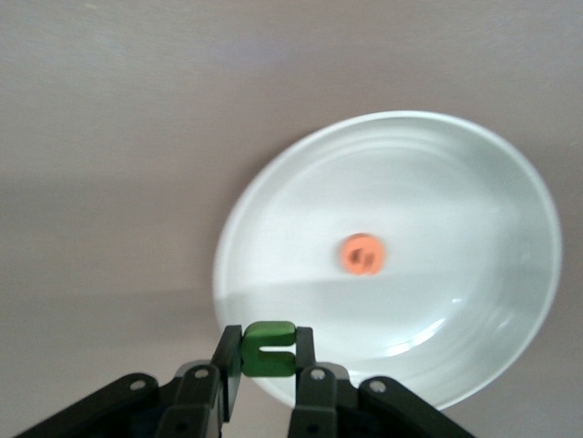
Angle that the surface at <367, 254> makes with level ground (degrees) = 2
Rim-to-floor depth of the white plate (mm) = 19
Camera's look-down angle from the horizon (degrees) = 73
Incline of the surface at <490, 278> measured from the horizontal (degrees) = 18
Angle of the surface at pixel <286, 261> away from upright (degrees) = 84
